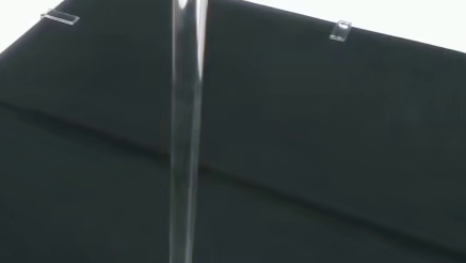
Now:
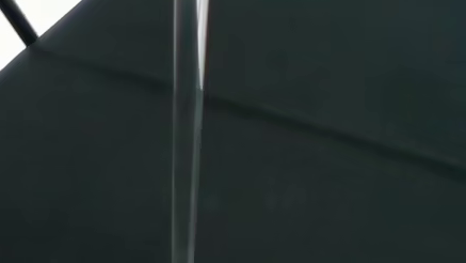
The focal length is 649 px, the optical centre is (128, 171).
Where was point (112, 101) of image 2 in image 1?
[35, 141]
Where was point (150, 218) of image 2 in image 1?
[62, 254]
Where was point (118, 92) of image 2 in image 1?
[42, 133]
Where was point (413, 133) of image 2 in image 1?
[302, 176]
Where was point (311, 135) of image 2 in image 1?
[214, 177]
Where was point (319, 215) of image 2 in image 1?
[213, 252]
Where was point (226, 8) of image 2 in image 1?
[147, 54]
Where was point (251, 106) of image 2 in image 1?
[162, 149]
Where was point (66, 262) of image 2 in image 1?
out of view
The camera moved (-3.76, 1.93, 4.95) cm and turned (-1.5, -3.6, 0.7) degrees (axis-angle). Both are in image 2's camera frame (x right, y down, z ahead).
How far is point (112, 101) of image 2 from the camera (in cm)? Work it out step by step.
In image 1: (35, 141)
Lens distortion: small
With the camera's turn undone = (35, 141) rotated by (1.5, 3.6, -0.7) degrees = (76, 125)
Parallax in x = 76 - 112 = -36 px
Pixels from centre = 76 - 128 = -52 px
Depth = (focal length · move right - pixels from centre · move ahead) / parallax = (649 · (-3.76) - (-52) · 4.95) / (-36) = (-2440.24 - (-257.4)) / (-36) = -2182.84 / (-36) = 60.6 cm
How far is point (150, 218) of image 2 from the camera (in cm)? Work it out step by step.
In image 1: (62, 254)
Lens distortion: small
With the camera's turn undone = (62, 254) rotated by (1.5, 3.6, -0.7) degrees = (104, 237)
Parallax in x = 104 - 150 = -46 px
Pixels from centre = 104 - 128 = -24 px
Depth = (focal length · move right - pixels from centre · move ahead) / parallax = (649 · (-3.76) - (-24) · 4.95) / (-46) = (-2440.24 - (-118.8)) / (-46) = -2321.44 / (-46) = 50.5 cm
